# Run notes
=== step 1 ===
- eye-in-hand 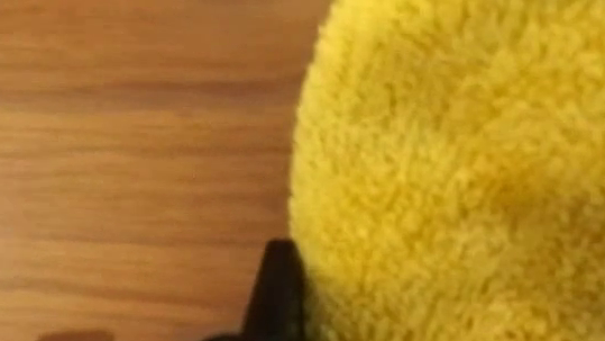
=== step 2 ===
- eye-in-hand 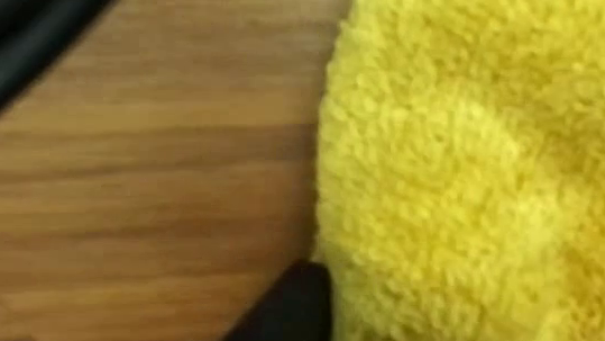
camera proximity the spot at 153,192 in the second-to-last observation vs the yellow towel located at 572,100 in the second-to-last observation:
The yellow towel located at 572,100 in the second-to-last observation
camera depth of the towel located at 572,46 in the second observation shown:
138 millimeters
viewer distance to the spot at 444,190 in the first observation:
135 millimeters
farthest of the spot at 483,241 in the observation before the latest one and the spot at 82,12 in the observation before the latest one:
The spot at 82,12 in the observation before the latest one
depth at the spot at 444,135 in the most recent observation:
140 millimeters
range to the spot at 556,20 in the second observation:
138 millimeters
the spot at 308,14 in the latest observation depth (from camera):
150 millimeters
